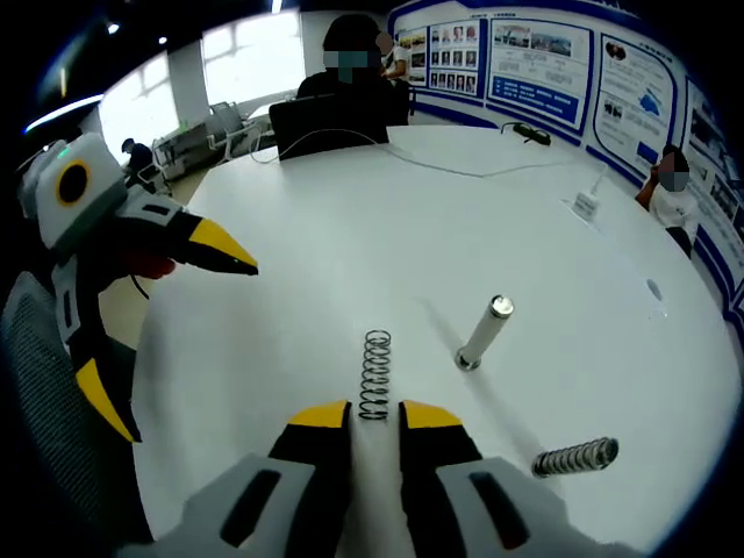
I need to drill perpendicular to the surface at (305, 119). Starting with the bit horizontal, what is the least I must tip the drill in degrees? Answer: 16
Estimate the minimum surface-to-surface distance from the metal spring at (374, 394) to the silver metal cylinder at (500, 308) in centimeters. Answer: 4.0
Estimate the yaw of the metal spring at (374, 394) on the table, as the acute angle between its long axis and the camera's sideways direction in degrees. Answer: 87
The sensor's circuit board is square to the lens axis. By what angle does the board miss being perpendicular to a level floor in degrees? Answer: 46
